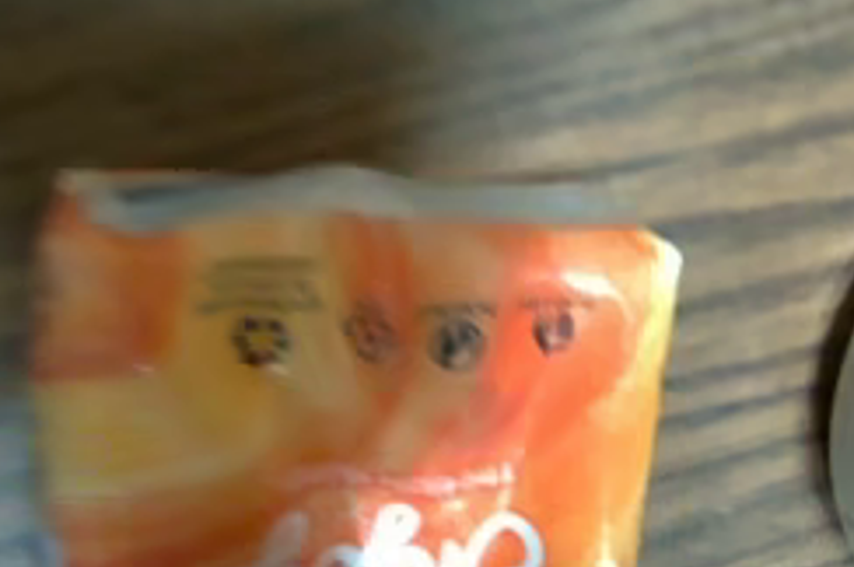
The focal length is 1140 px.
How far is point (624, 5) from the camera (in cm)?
11.9
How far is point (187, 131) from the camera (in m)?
0.107
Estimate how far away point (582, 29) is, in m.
0.118
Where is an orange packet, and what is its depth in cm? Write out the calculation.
Location: (351, 358)
Opposite edges: (46, 488), (635, 540)
Size in the image = √((635 - 46)² + (540 - 488)²) = 591 px
Physical size ≈ 4.7 cm
Distance from the camera = focal length · physical size / size in the image = 1140 · 4.7 / 591 = 9.1 cm
